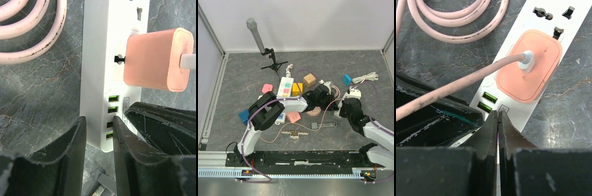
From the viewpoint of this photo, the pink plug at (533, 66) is 14.3 cm away.
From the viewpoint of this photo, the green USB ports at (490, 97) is 15.7 cm away.
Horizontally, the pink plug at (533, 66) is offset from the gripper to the right.
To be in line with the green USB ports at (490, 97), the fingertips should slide 0.7 cm left.
